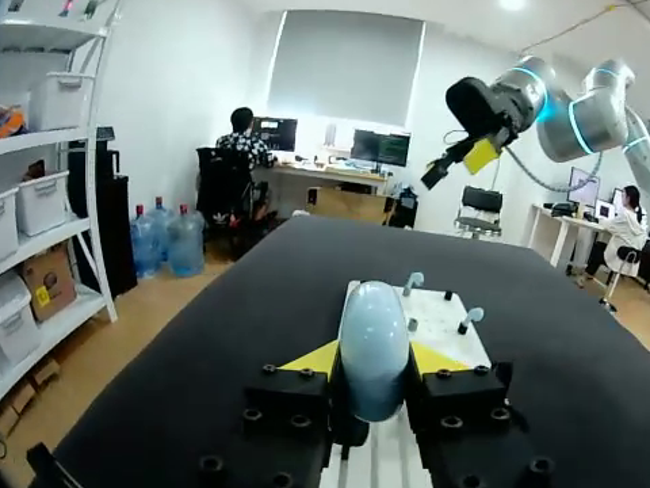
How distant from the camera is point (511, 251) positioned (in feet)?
2.069

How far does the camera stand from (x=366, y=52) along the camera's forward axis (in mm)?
2463

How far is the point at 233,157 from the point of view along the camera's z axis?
1924 millimetres

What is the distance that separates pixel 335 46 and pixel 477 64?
153.0 centimetres

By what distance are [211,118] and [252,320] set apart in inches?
105.20

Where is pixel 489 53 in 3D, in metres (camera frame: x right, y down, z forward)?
(1.663, -2.061, 2.168)

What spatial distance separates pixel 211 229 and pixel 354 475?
7.108ft

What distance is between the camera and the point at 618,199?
6.451ft

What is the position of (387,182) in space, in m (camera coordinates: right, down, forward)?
(0.620, -0.617, 2.754)

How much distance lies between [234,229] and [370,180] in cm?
112.8

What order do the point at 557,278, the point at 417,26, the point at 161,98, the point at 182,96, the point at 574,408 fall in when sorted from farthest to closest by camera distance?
the point at 417,26
the point at 182,96
the point at 161,98
the point at 557,278
the point at 574,408

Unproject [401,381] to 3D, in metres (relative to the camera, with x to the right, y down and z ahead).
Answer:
(0.026, 0.050, 0.092)

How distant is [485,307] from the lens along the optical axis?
360 millimetres

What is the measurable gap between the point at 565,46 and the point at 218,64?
3421 mm

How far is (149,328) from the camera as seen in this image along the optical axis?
1.279 m

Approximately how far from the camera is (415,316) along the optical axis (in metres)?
0.323

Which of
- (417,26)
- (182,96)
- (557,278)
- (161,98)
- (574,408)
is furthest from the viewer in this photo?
(417,26)

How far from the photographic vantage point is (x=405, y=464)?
0.142 metres

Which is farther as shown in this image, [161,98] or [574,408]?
[161,98]

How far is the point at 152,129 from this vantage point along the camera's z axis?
1.749 meters

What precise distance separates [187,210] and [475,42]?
317.1cm

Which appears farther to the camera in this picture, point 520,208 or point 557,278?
point 520,208

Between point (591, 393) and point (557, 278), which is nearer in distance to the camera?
point (591, 393)
